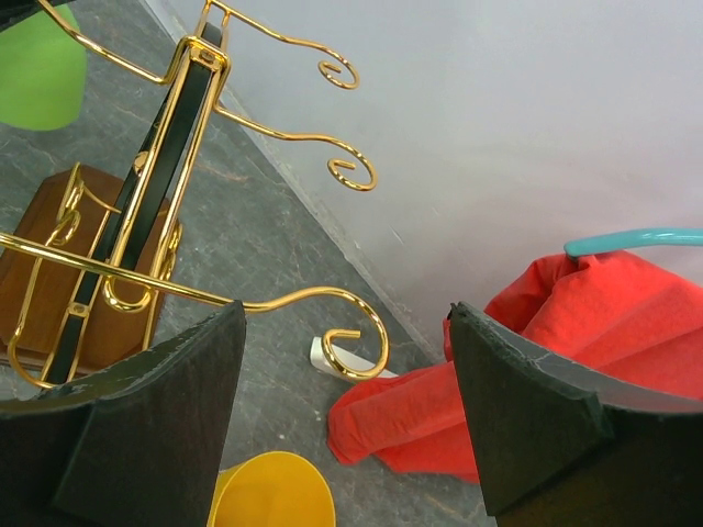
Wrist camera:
point (x=551, y=462) further than 3.1 cm from cam
Yes or no?
yes
Need depth of point (x=490, y=86) from the camera. No need to be exact.
around 45 cm
Point (x=674, y=347) or point (x=245, y=425): which one is nearer the camera?
point (x=674, y=347)
Taking depth into account, what's the distance between point (x=256, y=389) and point (x=245, y=425)? No need to be exact.
around 4 cm
How far is point (x=200, y=109) from me, looking through this camera? No need to be exact.
around 21 cm
